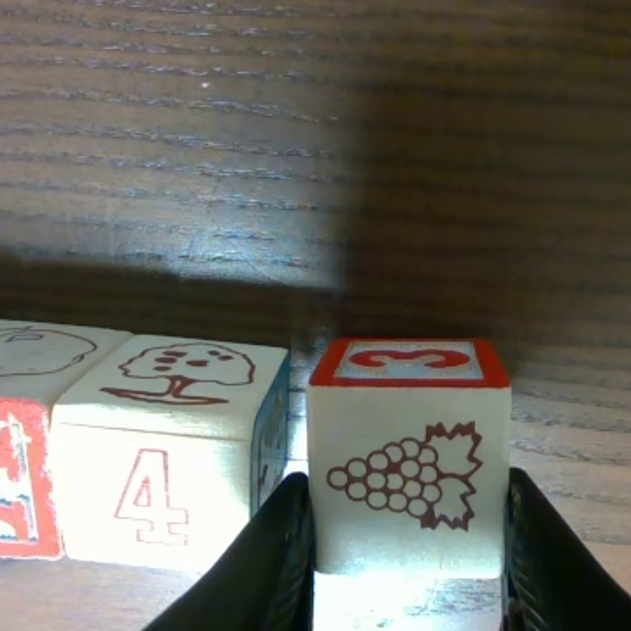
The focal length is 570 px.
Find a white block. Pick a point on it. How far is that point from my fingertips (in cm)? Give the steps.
Where the fingertips would meet: at (396, 522), depth: about 9.5 cm
White block: at (170, 418), depth: about 8.5 cm
Ahead = object depth - fingertip depth = 8.5 - 9.5 = -1.0 cm
Right of the fingertips: about -3.4 cm
Down from the fingertips: about -1.9 cm
Distance = sqrt(ahead^2 + right^2 + down^2) = sqrt((-1.0)^2 + (-3.4)^2 + (-1.9)^2) = 4.0 cm
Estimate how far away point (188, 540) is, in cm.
9.0
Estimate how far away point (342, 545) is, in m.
0.09
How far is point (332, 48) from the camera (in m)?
0.10
